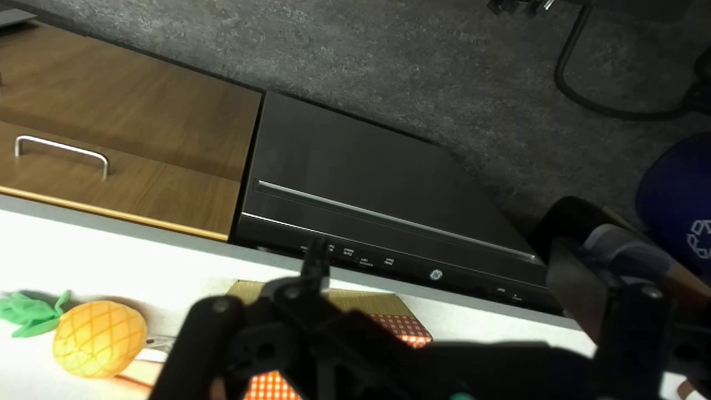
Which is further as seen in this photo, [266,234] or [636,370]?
[266,234]

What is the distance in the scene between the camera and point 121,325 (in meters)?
0.479

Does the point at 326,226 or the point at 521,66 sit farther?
the point at 521,66

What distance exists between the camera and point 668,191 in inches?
60.79

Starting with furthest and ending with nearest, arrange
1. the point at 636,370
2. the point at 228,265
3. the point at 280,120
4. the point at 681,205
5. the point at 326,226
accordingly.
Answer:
the point at 681,205 > the point at 280,120 > the point at 326,226 > the point at 228,265 > the point at 636,370

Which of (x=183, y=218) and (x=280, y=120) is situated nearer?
(x=183, y=218)

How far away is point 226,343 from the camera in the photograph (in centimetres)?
9.5

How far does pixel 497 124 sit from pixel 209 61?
0.976 metres

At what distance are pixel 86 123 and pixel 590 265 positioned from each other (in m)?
0.760

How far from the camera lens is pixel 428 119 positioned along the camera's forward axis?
1394 millimetres

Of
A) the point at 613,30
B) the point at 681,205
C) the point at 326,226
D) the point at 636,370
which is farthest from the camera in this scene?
the point at 681,205

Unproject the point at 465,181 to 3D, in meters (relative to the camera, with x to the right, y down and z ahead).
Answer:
(0.292, -0.050, 1.096)

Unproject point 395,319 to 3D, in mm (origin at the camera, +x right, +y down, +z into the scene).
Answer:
(48, 149, 511)

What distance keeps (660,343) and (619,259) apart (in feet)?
4.907

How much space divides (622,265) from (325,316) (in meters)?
1.552

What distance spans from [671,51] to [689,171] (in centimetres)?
43.7

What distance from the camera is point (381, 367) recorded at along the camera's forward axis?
0.081 meters

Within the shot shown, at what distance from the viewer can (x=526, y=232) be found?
5.627ft

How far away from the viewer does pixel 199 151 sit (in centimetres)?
73.2

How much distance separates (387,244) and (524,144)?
1074 mm

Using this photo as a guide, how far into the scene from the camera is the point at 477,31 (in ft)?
4.195

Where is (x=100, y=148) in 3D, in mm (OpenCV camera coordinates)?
(-370, -75, 589)

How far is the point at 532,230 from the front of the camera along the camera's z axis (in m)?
1.716
